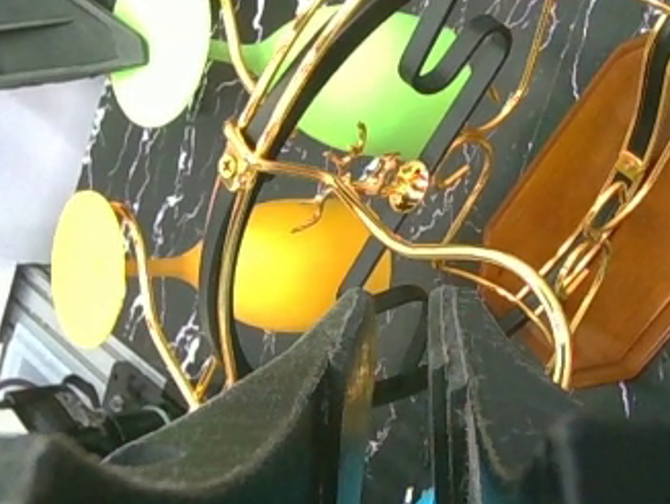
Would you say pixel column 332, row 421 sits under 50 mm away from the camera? nope
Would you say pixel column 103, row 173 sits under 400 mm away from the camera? nope
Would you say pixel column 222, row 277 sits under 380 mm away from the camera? yep
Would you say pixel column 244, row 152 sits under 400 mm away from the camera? yep
